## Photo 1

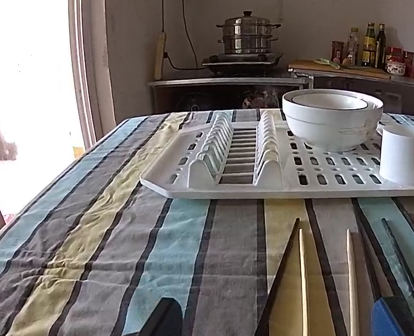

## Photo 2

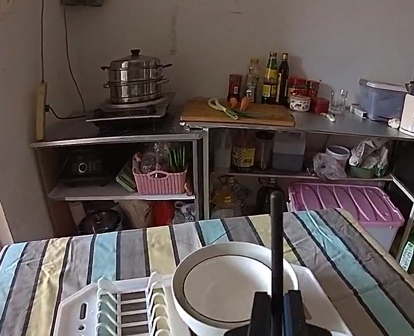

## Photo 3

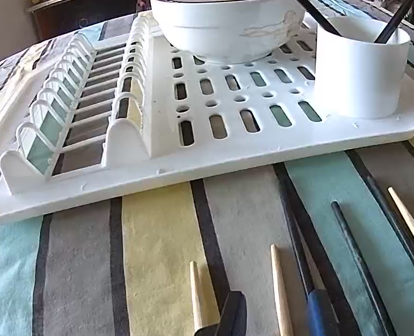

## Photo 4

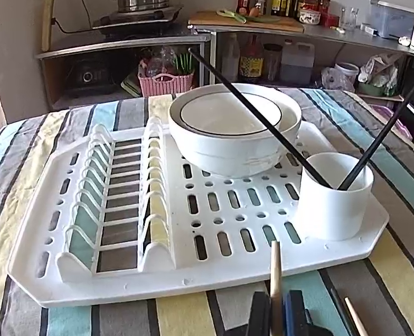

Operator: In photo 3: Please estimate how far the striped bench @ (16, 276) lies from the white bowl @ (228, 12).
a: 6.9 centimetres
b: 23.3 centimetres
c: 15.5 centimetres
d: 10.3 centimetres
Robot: b
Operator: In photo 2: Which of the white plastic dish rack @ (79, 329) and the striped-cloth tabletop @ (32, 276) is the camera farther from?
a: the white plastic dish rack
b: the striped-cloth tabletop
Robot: b
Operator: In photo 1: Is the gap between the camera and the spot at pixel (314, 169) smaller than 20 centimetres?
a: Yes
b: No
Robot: b
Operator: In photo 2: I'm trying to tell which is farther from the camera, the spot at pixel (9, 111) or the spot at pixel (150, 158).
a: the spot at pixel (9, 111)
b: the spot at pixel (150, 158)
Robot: b
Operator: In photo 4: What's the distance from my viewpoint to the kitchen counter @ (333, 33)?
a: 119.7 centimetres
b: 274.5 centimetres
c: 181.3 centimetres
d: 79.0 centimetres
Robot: a
